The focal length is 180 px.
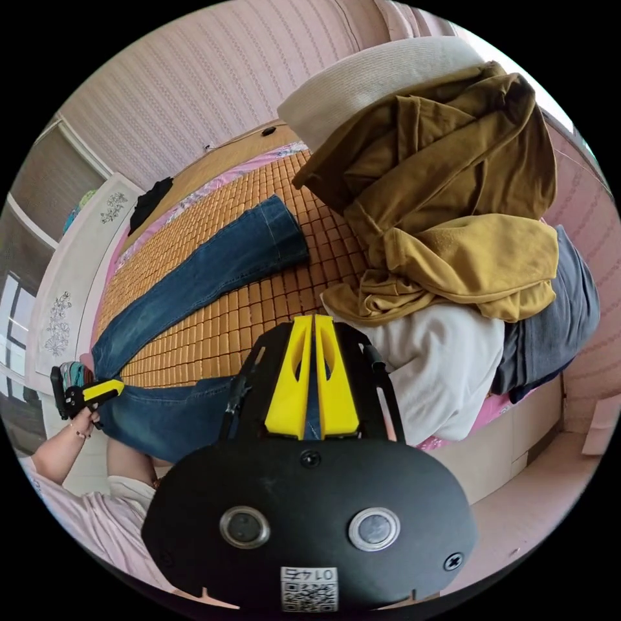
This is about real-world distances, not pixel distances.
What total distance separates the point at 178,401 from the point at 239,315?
0.780 ft

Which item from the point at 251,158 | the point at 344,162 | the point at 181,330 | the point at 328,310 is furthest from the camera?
the point at 251,158

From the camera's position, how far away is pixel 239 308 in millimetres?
335

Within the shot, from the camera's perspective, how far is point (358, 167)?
0.399ft

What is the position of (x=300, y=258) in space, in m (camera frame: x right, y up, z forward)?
(-0.020, 0.106, 0.317)

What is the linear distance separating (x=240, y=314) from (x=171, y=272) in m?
0.365

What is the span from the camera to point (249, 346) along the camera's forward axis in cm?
30.2

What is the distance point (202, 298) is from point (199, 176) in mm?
1058

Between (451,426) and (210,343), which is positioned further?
(210,343)

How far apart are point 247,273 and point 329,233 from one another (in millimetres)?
181

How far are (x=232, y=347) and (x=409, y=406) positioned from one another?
29.2 centimetres

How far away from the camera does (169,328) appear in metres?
0.387

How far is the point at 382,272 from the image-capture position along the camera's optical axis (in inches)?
8.49

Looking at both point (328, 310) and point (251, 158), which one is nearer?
point (328, 310)

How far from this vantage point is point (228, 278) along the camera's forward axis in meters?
0.353

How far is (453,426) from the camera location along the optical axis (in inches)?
5.98

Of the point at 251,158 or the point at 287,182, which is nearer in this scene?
the point at 287,182

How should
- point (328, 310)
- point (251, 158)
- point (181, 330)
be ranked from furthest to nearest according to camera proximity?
point (251, 158) → point (181, 330) → point (328, 310)

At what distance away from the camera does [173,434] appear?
0.912 ft

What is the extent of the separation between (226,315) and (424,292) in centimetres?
33.6

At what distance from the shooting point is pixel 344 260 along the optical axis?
0.307 metres

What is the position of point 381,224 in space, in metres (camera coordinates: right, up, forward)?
(0.062, 0.083, 0.143)

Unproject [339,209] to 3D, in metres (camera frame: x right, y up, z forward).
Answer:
(0.030, 0.113, 0.170)
